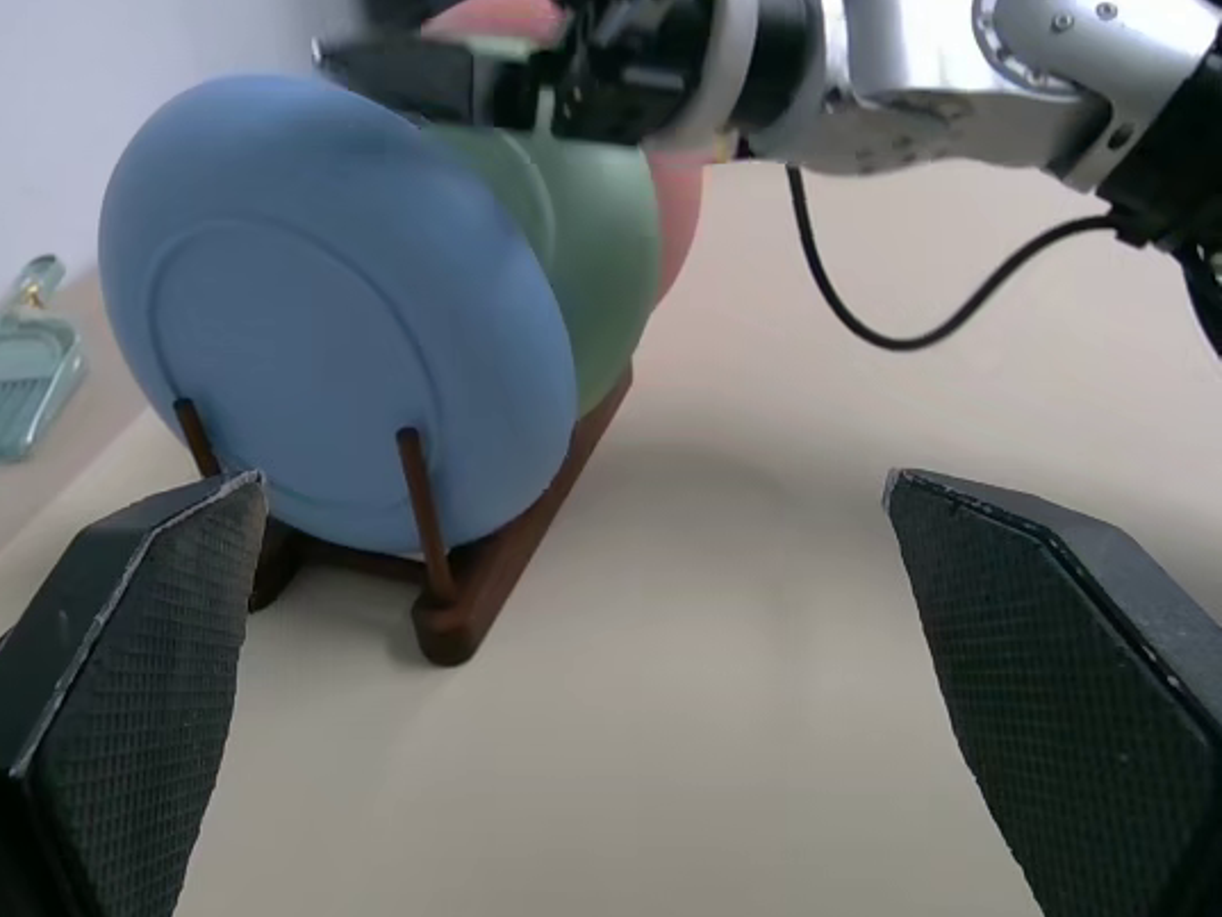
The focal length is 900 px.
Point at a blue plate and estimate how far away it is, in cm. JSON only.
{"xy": [315, 276], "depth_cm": 27.1}
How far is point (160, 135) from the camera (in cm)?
27.4
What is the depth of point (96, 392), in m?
0.556
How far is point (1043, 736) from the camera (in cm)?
7.4
